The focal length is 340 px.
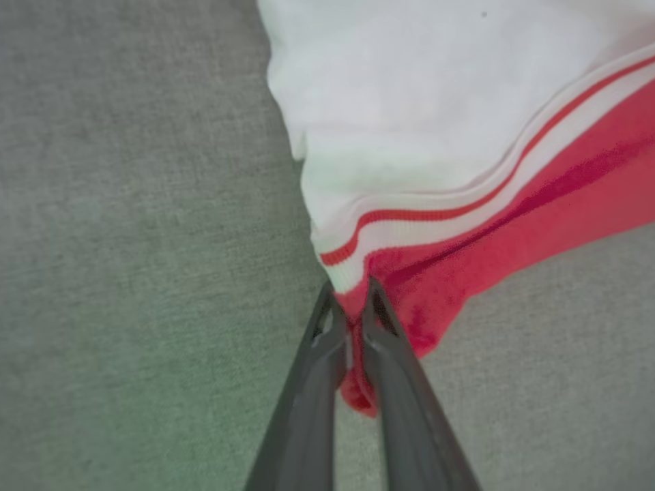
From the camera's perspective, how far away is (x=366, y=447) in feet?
0.37

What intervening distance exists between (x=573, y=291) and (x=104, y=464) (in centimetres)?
16.4

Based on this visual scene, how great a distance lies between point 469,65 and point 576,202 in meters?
0.06

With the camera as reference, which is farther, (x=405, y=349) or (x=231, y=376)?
(x=231, y=376)

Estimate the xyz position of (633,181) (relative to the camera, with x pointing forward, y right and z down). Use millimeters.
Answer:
(111, 112, -24)

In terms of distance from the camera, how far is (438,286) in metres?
0.10

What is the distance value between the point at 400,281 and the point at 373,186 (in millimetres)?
31

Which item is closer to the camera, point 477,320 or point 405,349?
point 405,349

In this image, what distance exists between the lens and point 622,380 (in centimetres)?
12.5

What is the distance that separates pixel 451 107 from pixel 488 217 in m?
0.04

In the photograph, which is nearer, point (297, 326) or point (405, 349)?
point (405, 349)

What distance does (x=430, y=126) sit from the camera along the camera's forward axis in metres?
0.10

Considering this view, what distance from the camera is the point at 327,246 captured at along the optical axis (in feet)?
0.30

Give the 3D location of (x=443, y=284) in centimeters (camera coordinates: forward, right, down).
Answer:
(10.3, 3.6, 1.2)

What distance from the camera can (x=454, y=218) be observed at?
10.0cm

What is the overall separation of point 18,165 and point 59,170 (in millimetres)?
11

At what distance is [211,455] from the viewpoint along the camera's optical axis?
10.5 cm

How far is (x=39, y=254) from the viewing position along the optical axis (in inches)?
3.77

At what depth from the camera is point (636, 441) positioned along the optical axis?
5.22 inches

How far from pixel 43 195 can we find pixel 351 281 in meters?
0.09

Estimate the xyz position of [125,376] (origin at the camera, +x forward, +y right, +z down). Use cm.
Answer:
(9.9, -5.7, 3.7)
